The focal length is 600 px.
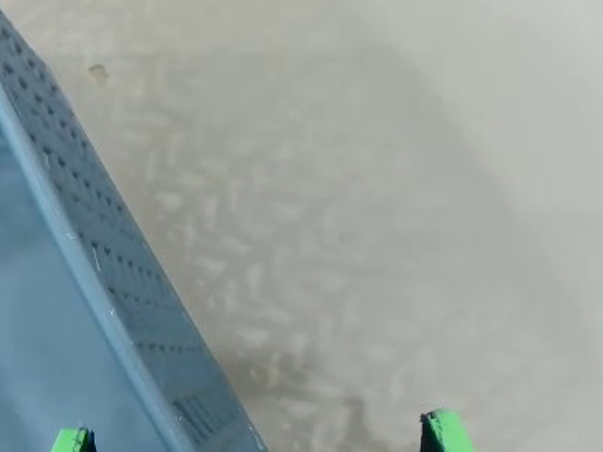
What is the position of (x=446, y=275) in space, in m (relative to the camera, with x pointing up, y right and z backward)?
(-0.021, 0.062, -0.250)

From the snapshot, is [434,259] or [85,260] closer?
[85,260]

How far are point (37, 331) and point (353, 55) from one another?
19.3 cm

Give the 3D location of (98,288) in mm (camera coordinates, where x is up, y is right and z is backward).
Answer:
(-14, -44, -125)

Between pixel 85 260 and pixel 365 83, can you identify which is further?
pixel 365 83

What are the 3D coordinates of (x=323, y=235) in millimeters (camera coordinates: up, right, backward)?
(-4, 10, -255)

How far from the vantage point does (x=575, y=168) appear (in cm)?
25.6

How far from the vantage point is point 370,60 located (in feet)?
0.881

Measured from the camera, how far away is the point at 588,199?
0.254 m

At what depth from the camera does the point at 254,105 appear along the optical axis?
0.267 m

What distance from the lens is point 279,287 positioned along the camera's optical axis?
0.252 m

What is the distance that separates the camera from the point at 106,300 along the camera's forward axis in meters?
0.125

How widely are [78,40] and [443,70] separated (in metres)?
0.179

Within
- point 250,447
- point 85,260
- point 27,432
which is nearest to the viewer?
point 85,260

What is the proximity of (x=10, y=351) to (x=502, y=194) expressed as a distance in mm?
234

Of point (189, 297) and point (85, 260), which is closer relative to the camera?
point (85, 260)

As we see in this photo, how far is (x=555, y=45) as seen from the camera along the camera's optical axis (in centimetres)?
26.7

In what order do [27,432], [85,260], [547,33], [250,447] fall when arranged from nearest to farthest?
[85,260]
[250,447]
[27,432]
[547,33]

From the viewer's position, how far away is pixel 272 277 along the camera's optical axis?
0.252 meters

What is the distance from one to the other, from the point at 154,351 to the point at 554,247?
18.6 cm

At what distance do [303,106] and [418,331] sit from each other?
0.111 metres

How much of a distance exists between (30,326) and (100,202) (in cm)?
9.7

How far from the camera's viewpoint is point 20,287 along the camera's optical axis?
0.253 metres
